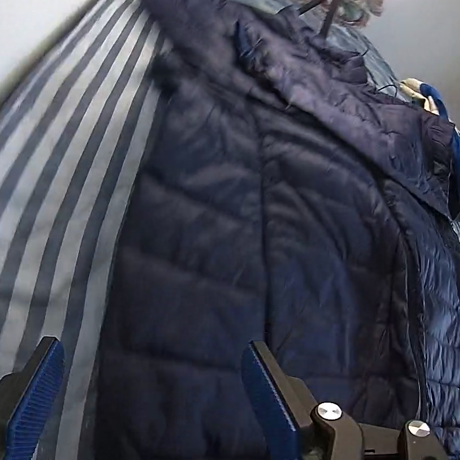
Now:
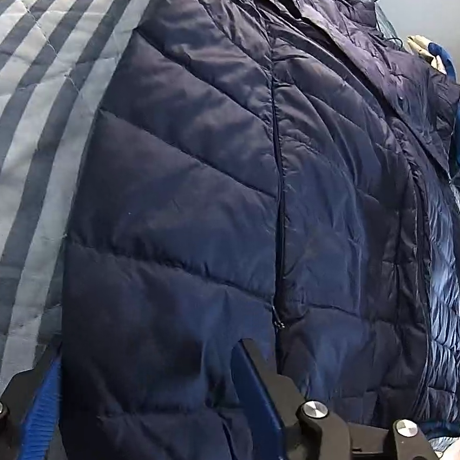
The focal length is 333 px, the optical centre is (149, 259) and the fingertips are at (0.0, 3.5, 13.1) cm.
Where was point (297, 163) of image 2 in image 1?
[283, 257]
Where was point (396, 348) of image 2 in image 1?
[389, 400]
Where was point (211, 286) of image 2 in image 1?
[206, 374]
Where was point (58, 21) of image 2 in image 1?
[77, 162]
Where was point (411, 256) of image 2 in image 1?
[402, 314]
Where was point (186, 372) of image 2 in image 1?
[189, 435]
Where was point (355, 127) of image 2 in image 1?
[341, 207]
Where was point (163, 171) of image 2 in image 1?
[168, 289]
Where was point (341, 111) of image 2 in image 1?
[327, 194]
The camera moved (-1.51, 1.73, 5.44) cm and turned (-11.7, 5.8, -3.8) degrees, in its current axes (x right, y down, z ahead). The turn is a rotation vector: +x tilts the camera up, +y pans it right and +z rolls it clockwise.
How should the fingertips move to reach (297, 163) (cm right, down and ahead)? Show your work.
Match in image 1: (283, 257)
Lens distortion: too large to triangulate
Depth ≈ 19.2 cm
Right of the camera ≈ 9.5 cm
Down from the camera ≈ -6.1 cm
Offset = (right, down, depth) − fingertips = (9.5, -6.1, 19.2) − (0.0, 3.5, 13.1) = (9.5, -9.6, 6.1) cm
Between the fingers? no
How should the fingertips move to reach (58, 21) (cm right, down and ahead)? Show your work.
Match in image 1: (77, 162)
Lens distortion: too large to triangulate
Depth ≈ 15.3 cm
Right of the camera ≈ -5.4 cm
Down from the camera ≈ -13.9 cm
Offset = (right, down, depth) − fingertips = (-5.4, -13.9, 15.3) − (0.0, 3.5, 13.1) = (-5.4, -17.4, 2.2) cm
Between the fingers? no
